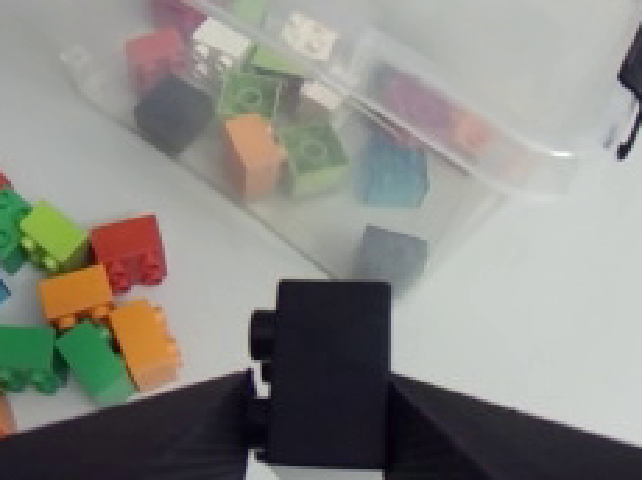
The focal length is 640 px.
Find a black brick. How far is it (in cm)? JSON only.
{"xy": [325, 369], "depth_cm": 9.7}
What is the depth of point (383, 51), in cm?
15.8
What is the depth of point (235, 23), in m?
0.18
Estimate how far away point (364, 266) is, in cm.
28.4
